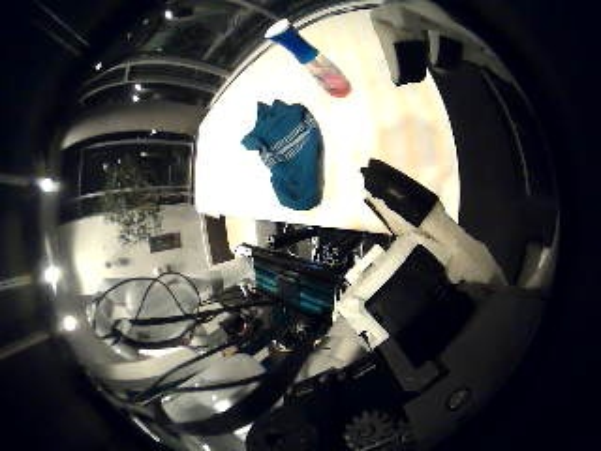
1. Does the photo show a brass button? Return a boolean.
false
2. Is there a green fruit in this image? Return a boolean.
false
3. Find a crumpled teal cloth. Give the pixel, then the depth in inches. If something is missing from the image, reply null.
(290, 155), 15.9 in
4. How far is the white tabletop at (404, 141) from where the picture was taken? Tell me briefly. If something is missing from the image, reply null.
From the lens, the white tabletop at (404, 141) is about 9.3 in away.
